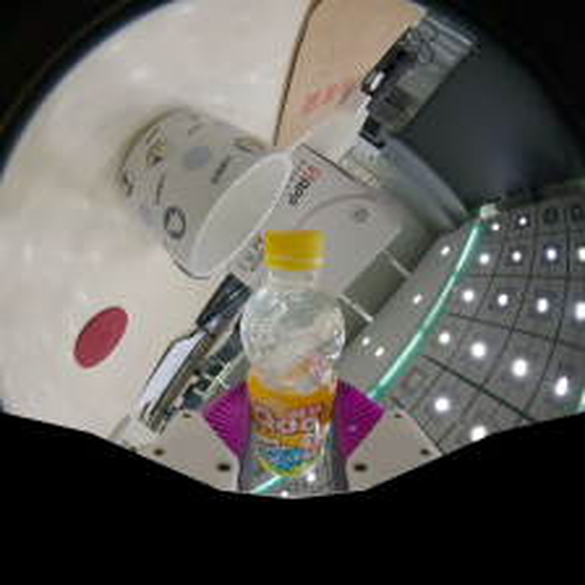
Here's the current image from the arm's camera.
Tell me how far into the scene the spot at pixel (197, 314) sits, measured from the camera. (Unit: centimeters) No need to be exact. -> 54
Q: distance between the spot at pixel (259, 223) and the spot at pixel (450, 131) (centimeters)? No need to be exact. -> 389
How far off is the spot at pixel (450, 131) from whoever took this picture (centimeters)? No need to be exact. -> 209
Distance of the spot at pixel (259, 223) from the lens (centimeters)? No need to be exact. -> 18
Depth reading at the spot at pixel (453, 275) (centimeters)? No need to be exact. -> 328
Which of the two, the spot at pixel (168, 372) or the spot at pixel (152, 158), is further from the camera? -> spot at pixel (168, 372)
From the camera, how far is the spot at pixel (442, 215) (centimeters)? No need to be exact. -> 383
